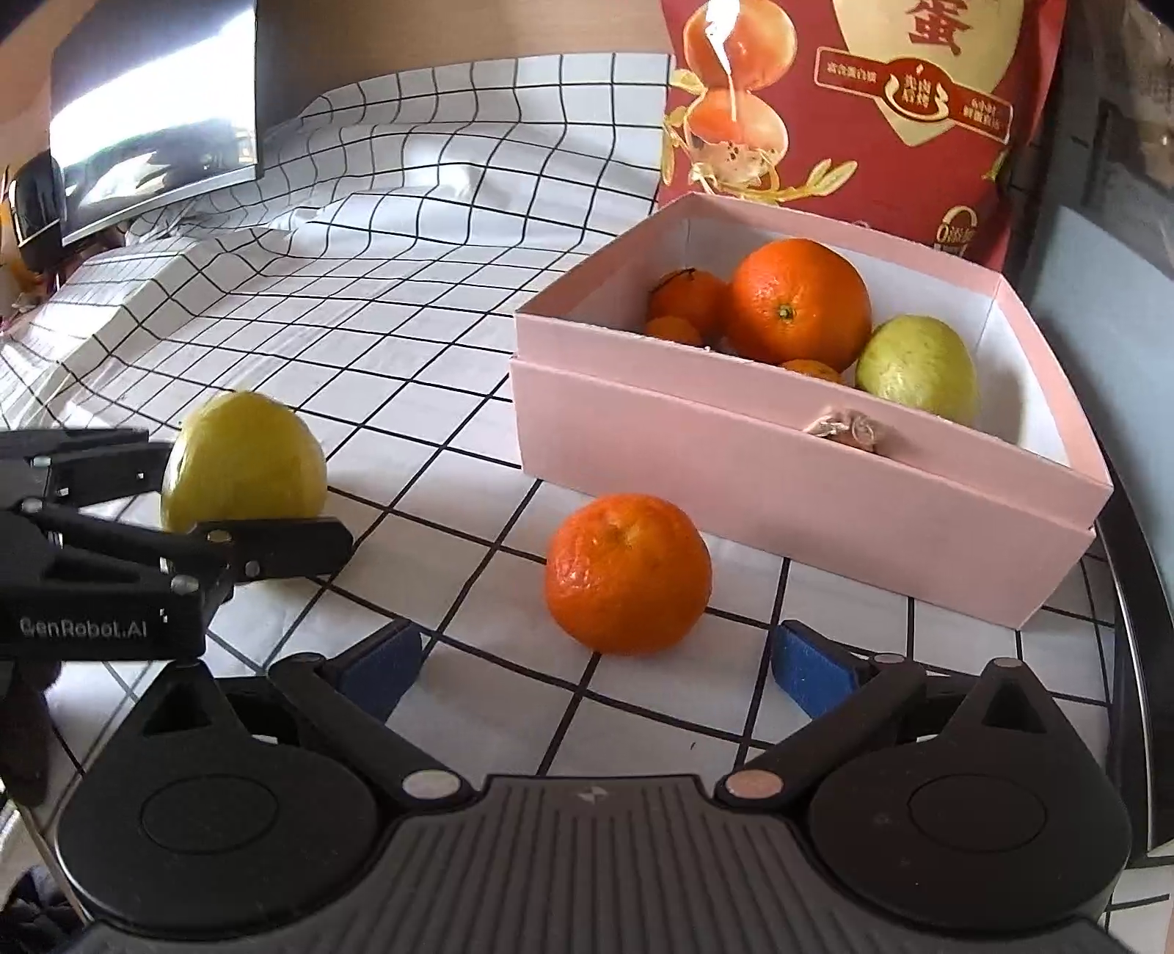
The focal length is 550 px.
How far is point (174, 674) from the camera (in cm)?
6.9
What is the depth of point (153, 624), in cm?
8.7
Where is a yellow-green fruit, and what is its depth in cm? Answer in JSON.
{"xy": [246, 459], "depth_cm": 14.0}
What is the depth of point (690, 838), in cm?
4.8
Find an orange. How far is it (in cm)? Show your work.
Position in the image: (629, 574)
Endpoints: (546, 574), (711, 574)
Size in the image = 711 − 546 = 165 px
Physical size ≈ 4.3 cm
Depth = focal length × physical size / size in the image = 550 × 4.3 / 165 = 14.3 cm
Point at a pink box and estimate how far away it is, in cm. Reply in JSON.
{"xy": [960, 518], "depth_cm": 13.4}
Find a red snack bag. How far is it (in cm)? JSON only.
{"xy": [882, 114], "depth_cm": 21.7}
